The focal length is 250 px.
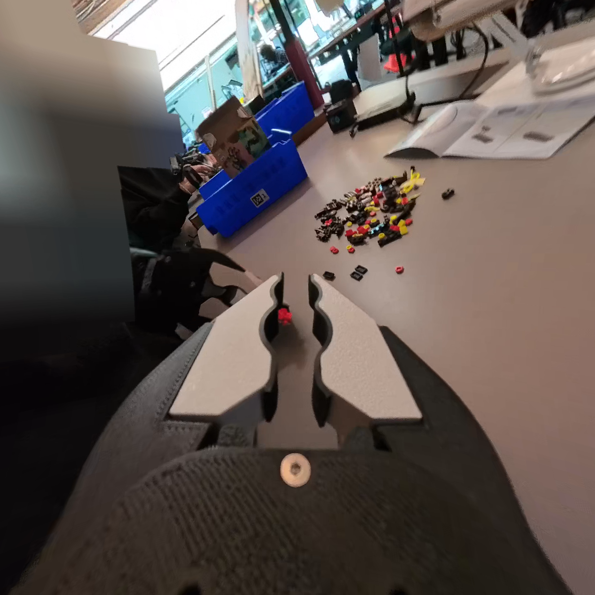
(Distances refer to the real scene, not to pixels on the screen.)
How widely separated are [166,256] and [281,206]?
1.207 feet

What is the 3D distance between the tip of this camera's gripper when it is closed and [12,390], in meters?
0.222

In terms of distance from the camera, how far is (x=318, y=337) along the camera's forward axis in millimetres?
111

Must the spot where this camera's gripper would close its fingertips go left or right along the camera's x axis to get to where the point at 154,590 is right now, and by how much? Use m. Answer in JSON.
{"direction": "left", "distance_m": 0.021}

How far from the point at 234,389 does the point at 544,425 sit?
19.1cm

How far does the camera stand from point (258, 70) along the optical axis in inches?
41.79

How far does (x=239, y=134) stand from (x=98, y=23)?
6336 millimetres

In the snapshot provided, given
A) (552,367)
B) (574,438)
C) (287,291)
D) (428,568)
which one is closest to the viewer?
(428,568)

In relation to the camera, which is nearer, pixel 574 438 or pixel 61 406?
pixel 574 438

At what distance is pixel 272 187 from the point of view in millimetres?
613

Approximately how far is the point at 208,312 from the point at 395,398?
0.855 feet

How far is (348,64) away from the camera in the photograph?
2751 millimetres

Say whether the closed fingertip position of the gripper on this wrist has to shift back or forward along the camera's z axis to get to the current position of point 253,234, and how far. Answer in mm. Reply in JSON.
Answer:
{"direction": "forward", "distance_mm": 427}

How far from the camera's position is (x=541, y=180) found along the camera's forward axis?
258 mm

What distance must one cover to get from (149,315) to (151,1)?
6.744 meters

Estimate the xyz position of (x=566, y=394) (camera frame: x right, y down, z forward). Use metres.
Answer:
(0.165, 0.060, 0.153)

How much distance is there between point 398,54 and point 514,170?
88.75 inches

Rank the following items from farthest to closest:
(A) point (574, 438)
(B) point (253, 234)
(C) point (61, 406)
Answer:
(B) point (253, 234) > (C) point (61, 406) > (A) point (574, 438)

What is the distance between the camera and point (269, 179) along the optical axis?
599mm

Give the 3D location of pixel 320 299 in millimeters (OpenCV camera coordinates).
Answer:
(10, 1, 110)

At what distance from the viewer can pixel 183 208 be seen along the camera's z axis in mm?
1039

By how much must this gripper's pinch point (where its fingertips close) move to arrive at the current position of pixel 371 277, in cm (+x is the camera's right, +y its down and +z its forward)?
(8.8, -1.0, 14.8)

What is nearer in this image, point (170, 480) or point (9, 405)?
point (170, 480)

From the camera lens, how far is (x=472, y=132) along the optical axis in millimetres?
364

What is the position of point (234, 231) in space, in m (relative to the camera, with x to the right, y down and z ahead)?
(-0.166, -0.173, 0.655)

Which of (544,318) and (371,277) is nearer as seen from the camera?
(544,318)

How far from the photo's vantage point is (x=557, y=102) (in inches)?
12.14
